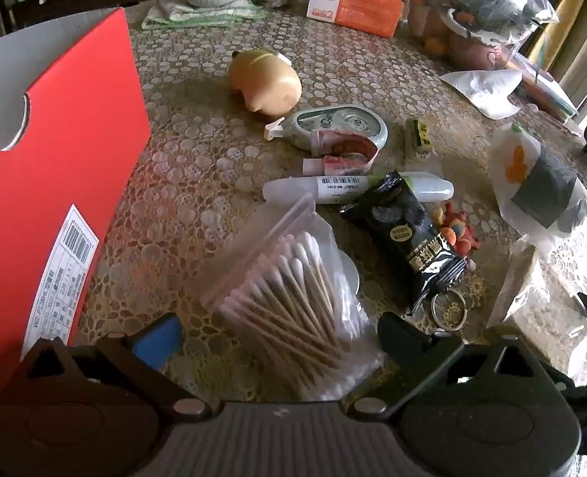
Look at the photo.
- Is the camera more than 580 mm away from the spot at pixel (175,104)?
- No
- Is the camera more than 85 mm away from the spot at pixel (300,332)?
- Yes
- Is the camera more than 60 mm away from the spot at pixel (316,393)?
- Yes
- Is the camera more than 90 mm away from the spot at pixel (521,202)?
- Yes
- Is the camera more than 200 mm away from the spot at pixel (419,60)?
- Yes
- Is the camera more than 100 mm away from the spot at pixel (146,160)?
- Yes
